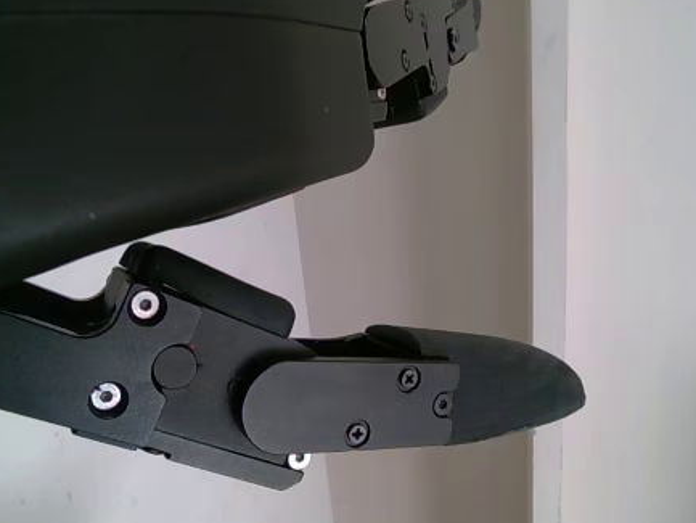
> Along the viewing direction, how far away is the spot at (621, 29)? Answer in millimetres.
460 mm.
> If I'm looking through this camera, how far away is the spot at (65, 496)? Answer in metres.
0.311 m.
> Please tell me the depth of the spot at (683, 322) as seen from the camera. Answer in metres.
0.509 m.
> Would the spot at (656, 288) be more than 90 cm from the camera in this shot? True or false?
False.
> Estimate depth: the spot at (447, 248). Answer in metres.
0.534 m.
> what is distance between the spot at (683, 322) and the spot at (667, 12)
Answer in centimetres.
23.2 cm.
